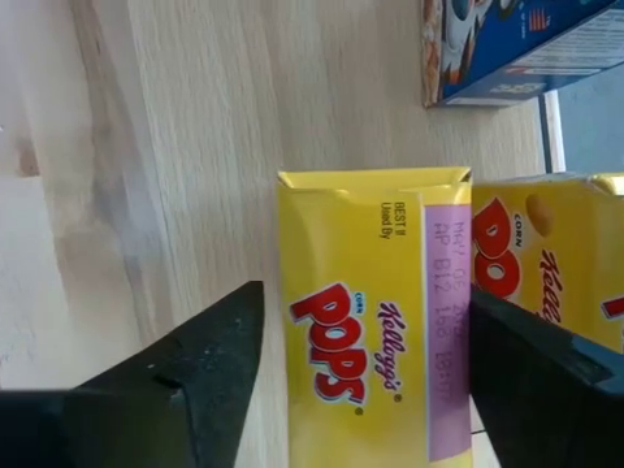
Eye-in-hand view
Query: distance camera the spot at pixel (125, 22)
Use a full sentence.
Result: The camera sees the spot at pixel (125, 22) at a depth of 9.3 inches.
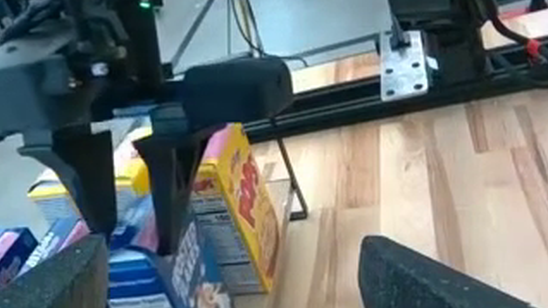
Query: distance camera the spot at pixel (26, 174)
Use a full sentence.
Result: The camera sees the spot at pixel (26, 174) at a depth of 112.5 inches.
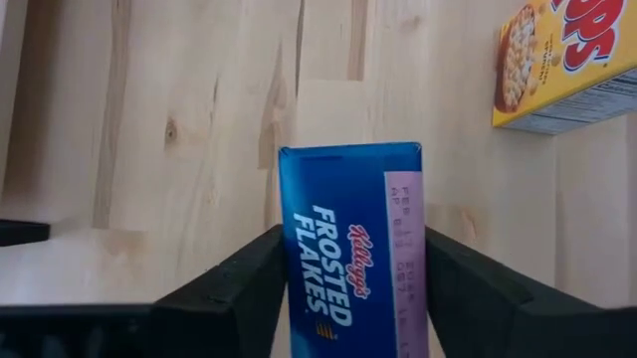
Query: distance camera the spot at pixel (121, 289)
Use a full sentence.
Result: The camera sees the spot at pixel (121, 289) at a depth of 8.2 inches.
